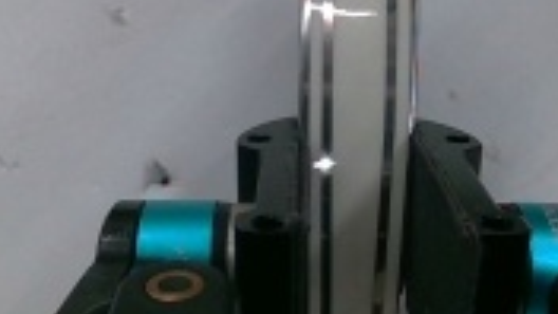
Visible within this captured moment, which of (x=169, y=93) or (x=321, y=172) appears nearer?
(x=321, y=172)

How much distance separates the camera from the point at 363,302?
86 mm

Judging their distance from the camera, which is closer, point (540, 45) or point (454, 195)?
point (454, 195)

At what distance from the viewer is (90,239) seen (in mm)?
123

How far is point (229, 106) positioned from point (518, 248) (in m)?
0.067

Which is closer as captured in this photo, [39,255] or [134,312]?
[134,312]

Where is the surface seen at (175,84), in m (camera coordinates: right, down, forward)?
(-0.019, -0.014, 0.127)

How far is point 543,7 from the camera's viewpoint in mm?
123

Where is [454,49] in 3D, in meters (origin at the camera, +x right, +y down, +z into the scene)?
(0.032, -0.019, 0.123)

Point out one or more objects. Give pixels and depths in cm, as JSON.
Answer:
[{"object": "white striped plate", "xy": [359, 84], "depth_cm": 8.8}]

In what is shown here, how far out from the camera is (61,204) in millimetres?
125

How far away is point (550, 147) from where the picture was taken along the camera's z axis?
11.8cm

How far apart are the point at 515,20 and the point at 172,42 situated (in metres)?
0.063

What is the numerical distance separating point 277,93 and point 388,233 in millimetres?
46

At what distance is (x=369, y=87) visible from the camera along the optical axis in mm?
87

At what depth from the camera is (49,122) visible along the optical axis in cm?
12.8

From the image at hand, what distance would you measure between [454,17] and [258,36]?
0.036 meters

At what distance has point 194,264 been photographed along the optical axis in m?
0.072
